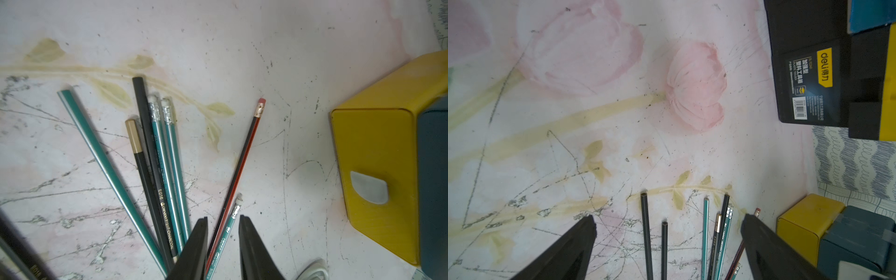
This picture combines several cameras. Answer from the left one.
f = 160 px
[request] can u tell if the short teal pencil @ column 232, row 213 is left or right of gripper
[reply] right
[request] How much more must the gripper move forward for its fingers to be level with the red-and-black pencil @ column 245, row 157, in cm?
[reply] 7.5
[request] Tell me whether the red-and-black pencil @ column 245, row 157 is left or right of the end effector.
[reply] right
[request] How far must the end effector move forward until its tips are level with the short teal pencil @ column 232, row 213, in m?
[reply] 0.054
